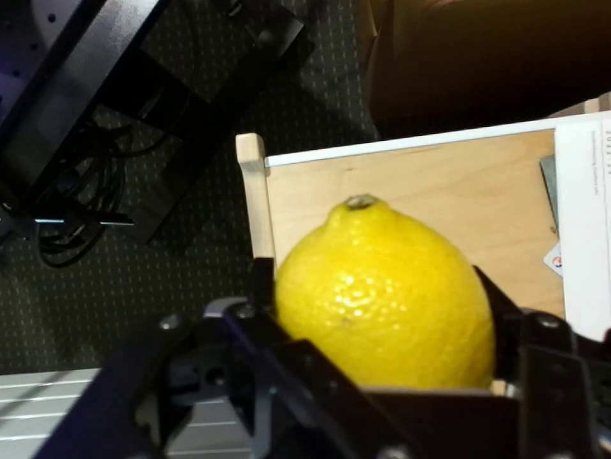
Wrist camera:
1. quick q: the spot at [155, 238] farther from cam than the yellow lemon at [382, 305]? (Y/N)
Y
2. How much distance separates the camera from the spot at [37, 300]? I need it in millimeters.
1190 millimeters
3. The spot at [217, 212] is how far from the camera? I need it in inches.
44.3 inches
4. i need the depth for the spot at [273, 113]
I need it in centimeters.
107.9 centimeters
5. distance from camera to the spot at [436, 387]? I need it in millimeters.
118 millimeters
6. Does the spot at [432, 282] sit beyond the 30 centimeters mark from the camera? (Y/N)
N
